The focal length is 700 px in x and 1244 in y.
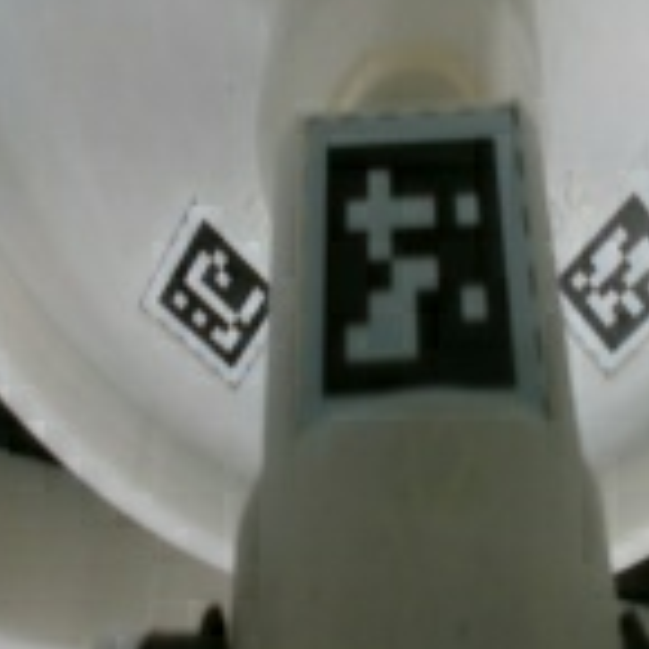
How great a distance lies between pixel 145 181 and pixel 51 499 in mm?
69

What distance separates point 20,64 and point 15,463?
0.253 feet

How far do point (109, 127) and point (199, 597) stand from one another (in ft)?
0.253

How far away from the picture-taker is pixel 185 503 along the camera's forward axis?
17.6 cm

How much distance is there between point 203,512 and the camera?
0.583 ft

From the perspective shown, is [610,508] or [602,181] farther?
[610,508]

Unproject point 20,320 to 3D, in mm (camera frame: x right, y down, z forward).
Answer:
(-64, -1, 154)

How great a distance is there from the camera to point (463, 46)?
0.096 m

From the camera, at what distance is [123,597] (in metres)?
0.187

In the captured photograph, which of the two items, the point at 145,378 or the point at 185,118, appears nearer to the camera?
the point at 185,118

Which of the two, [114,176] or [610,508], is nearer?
[114,176]

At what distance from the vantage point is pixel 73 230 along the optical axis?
154 millimetres

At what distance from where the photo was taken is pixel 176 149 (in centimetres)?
14.5

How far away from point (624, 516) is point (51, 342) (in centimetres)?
13.4

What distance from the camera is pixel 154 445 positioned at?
0.173 meters

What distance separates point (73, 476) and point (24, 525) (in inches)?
0.52

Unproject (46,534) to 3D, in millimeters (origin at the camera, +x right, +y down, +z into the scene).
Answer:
(-71, 30, 189)

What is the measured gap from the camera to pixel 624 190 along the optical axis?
140mm

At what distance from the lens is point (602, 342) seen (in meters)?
0.160

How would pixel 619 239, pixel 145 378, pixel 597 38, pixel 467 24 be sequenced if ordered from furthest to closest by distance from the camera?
pixel 145 378 > pixel 619 239 > pixel 597 38 > pixel 467 24

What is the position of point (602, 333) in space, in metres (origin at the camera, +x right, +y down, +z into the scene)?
(0.064, 0.001, 0.159)

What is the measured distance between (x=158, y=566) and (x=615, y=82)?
130 mm

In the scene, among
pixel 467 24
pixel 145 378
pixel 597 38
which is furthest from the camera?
pixel 145 378
